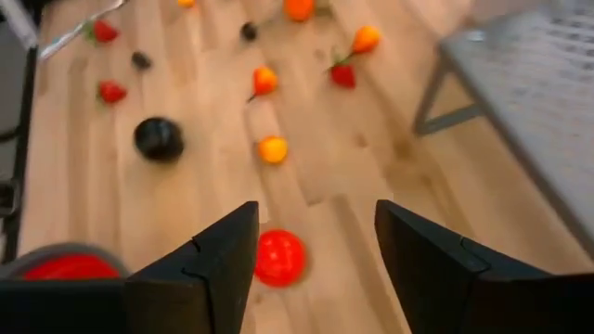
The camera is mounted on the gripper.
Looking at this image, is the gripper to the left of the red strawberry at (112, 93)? nope
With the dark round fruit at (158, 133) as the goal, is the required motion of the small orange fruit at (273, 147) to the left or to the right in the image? left
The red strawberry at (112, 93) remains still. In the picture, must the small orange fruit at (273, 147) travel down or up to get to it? up
